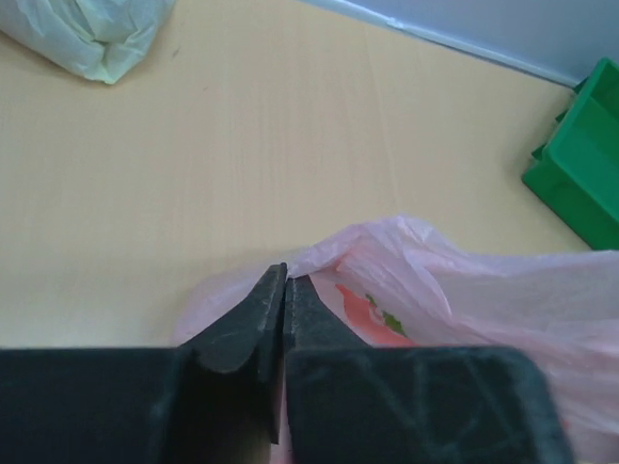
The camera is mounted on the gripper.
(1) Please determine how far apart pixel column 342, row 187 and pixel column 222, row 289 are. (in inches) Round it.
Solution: 7 inches
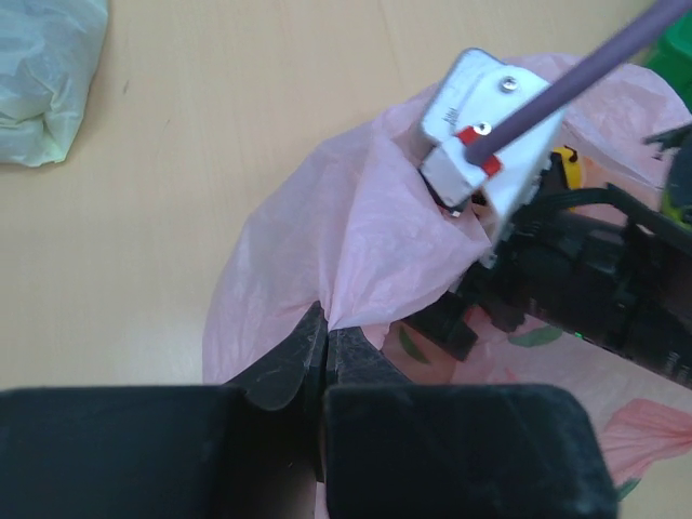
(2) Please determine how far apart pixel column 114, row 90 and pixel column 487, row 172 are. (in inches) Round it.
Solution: 15 inches
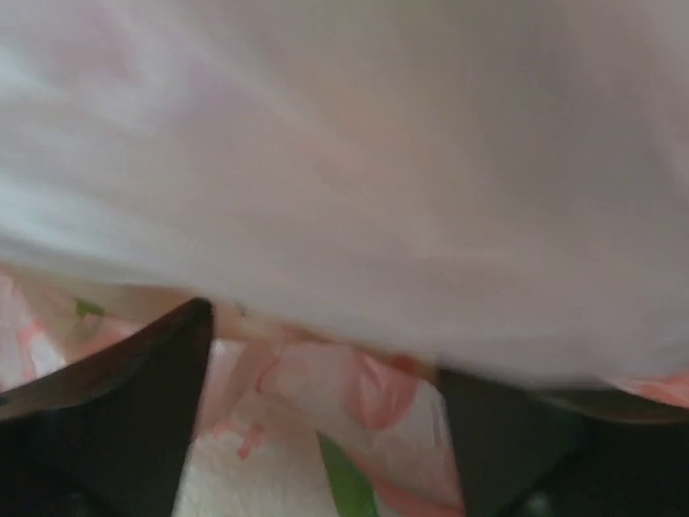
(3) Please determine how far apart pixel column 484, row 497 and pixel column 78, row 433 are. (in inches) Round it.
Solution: 3 inches
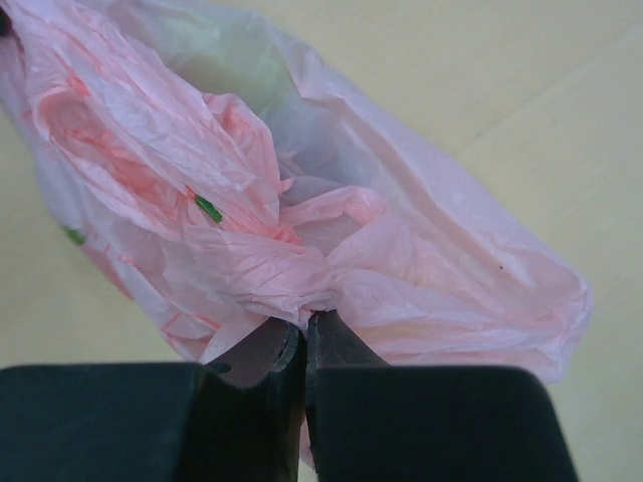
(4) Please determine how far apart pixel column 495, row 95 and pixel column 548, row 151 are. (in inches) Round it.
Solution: 2 inches
